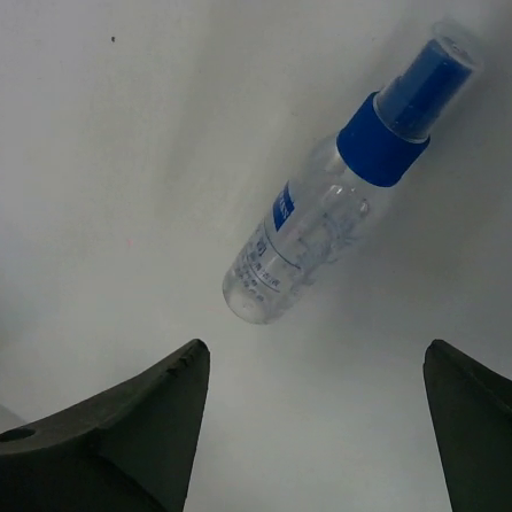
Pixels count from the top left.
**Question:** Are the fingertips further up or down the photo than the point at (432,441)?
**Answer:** up

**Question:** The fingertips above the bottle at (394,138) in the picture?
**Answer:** no

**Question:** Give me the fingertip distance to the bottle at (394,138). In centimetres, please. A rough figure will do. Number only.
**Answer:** 7

